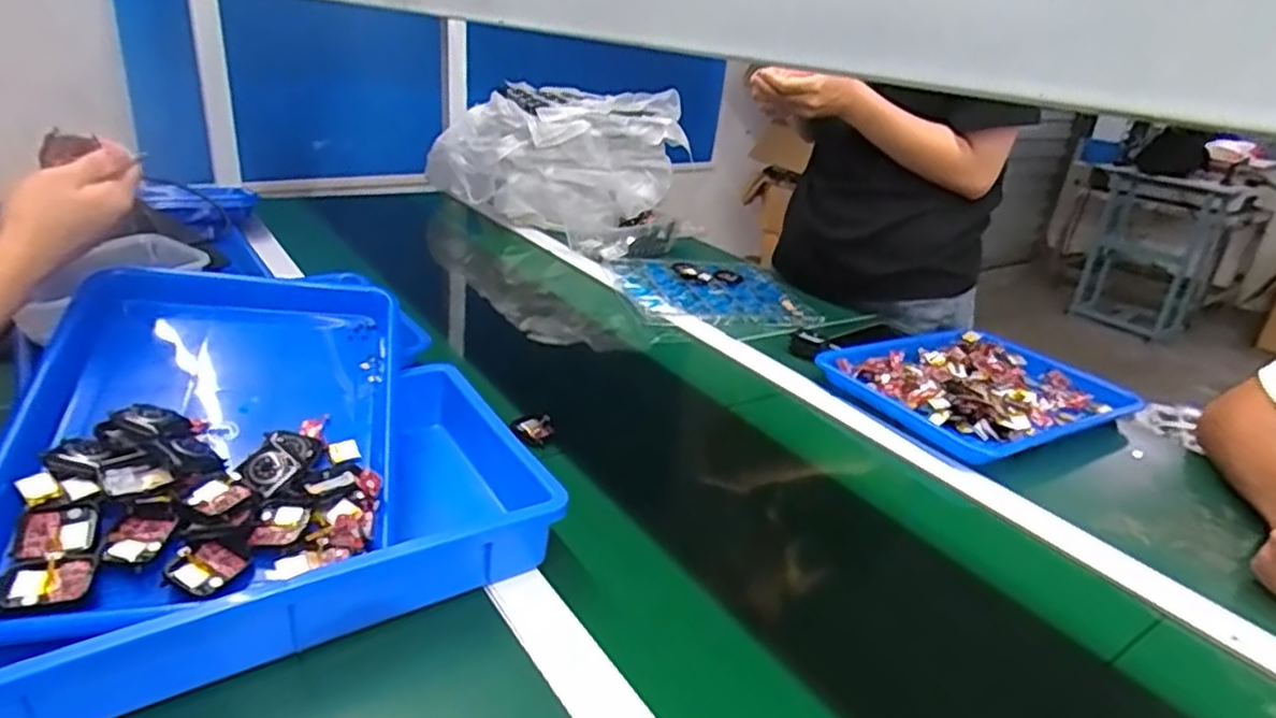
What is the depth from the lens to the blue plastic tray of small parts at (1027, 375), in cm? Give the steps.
Opposite edges: (815, 360), (1144, 405)
Physical size parallel to the image plane ~ 39.8 cm
Size in the image = sqrt((1144 - 815)**2 + (405 - 360)**2) = 332 px
Focal length ~ 730 px
Depth = focal length * physical size / size in the image = 730 * 39.8 / 332 = 87.5 cm
